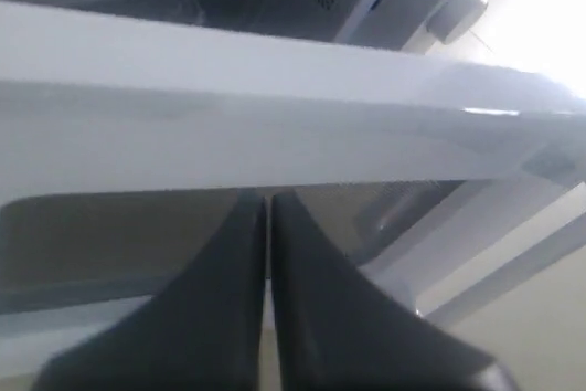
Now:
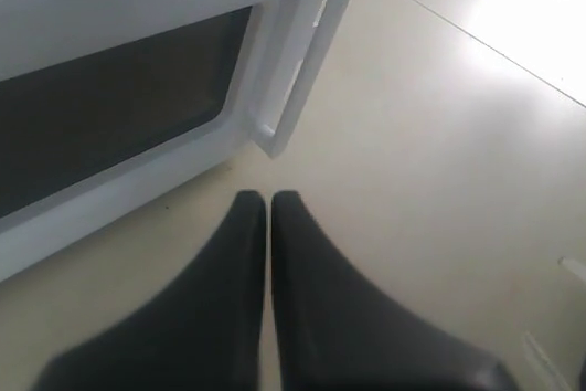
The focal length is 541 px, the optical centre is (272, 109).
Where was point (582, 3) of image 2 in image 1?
out of view
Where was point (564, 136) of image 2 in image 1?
out of view
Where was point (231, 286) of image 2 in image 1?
on the gripper
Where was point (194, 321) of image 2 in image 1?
on the gripper
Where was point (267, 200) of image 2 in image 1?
on the gripper
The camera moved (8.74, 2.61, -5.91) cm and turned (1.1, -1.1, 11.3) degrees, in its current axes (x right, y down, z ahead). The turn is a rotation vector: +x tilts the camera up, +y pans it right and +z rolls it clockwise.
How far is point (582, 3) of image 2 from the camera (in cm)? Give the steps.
In image 1: out of view, so can't triangulate
Estimated depth ≈ 100.8 cm
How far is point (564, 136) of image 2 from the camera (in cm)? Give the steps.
In image 1: out of view, so can't triangulate
Estimated depth ≈ 69.4 cm
